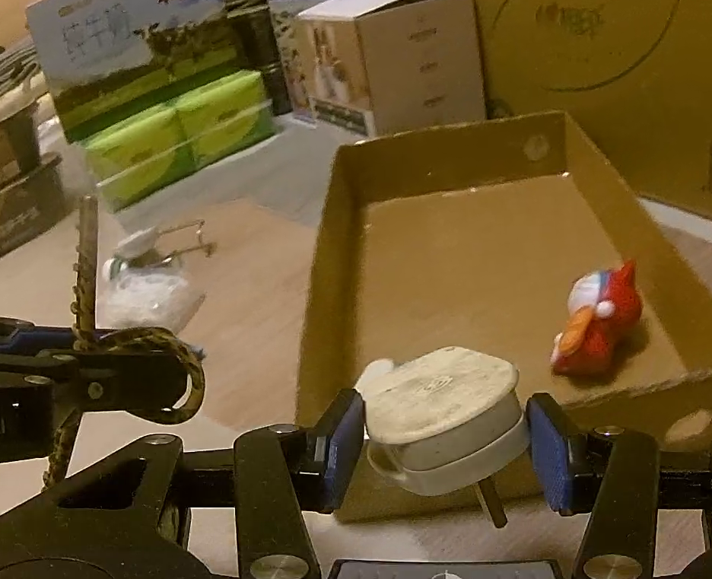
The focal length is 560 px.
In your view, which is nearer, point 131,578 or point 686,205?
point 131,578

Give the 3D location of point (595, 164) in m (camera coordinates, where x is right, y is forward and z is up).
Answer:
(0.188, 0.414, 0.099)

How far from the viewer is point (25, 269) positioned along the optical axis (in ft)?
2.071

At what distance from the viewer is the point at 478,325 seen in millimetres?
373

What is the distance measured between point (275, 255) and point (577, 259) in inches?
10.27

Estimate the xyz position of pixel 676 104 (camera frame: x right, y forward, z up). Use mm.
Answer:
(245, 375, 145)

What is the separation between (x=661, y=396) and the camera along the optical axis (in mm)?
218

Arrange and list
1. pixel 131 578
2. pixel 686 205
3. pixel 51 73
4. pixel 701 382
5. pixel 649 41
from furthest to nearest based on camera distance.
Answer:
pixel 51 73, pixel 686 205, pixel 649 41, pixel 701 382, pixel 131 578

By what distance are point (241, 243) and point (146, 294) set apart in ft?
0.383

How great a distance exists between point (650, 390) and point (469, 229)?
271mm

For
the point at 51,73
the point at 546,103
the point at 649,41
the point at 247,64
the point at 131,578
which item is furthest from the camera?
the point at 247,64

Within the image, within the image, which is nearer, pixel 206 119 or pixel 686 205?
pixel 686 205

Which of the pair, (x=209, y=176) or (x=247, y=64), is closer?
(x=209, y=176)

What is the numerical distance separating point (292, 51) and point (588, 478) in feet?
2.472

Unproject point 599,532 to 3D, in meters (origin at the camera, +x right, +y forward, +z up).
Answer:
(0.029, 0.062, -0.031)

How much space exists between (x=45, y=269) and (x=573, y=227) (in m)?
0.582

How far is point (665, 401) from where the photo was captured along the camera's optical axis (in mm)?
220

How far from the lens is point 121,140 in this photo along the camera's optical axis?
66.0 cm

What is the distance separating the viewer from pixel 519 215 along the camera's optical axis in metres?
0.470

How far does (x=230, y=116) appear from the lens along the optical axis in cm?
73.4

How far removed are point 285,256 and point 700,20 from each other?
393 millimetres

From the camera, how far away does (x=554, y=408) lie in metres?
0.114

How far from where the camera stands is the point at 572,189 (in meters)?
0.483
